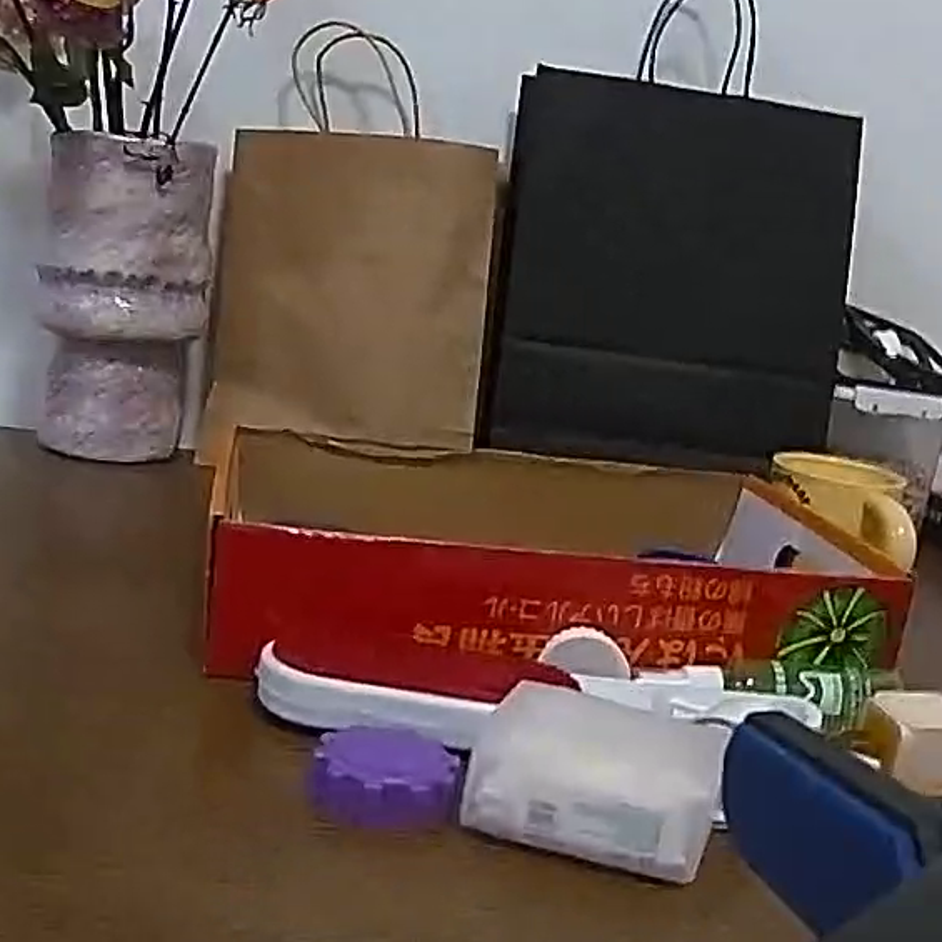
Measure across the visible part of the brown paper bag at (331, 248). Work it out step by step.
Real span ≈ 21.0 cm
Endpoints: (221, 237), (490, 265)
Apparent span = √((490 − 221)² + (265 − 237)²) = 270 px
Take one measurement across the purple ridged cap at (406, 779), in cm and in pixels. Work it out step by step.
Real span ≈ 5.3 cm
Endpoints: (309, 779), (459, 779)
Apparent span = 459 − 309 = 150 px
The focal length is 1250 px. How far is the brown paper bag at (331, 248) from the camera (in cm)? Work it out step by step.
Depth = focal length × real span / apparent span = 1250 × 21.0 / 270 = 97.2 cm
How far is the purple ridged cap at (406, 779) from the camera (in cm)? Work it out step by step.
Depth = focal length × real span / apparent span = 1250 × 5.3 / 150 = 44.2 cm
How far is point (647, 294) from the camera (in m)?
0.880
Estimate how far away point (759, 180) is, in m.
0.861
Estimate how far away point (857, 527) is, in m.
0.755
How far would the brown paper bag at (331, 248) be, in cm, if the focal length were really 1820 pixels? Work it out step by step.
Depth = focal length × real span / apparent span = 1820 × 21.0 / 270 = 141.6 cm
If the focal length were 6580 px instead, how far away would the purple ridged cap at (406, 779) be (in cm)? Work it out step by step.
Depth = focal length × real span / apparent span = 6580 × 5.3 / 150 = 232.5 cm
